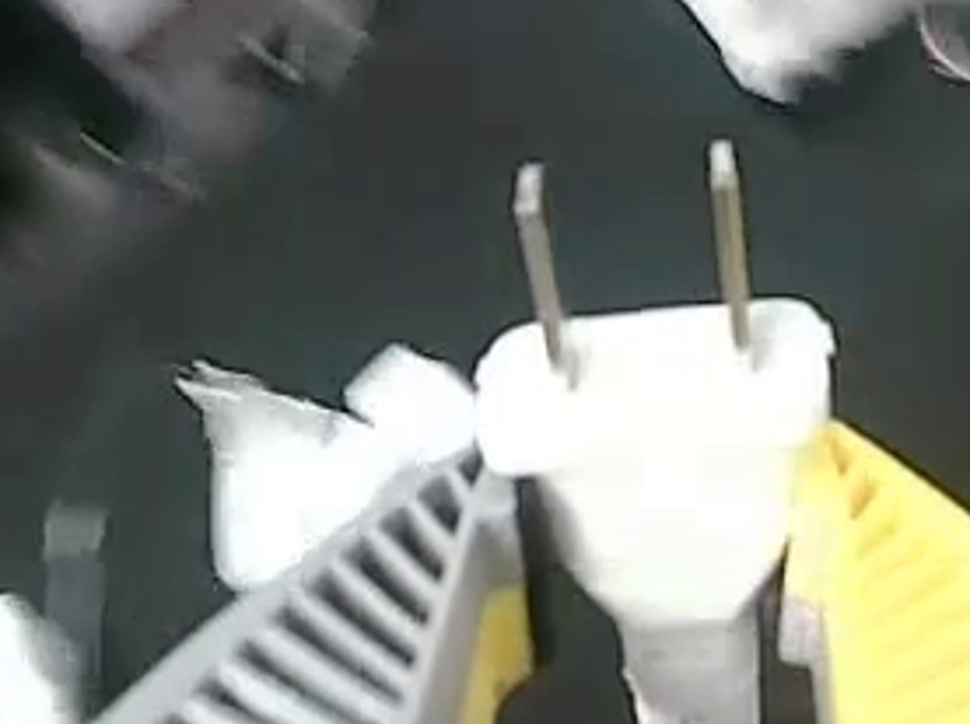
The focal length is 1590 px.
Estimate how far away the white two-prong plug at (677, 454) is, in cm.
12.5
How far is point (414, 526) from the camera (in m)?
0.118
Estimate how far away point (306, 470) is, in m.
0.417
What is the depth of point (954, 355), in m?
0.417
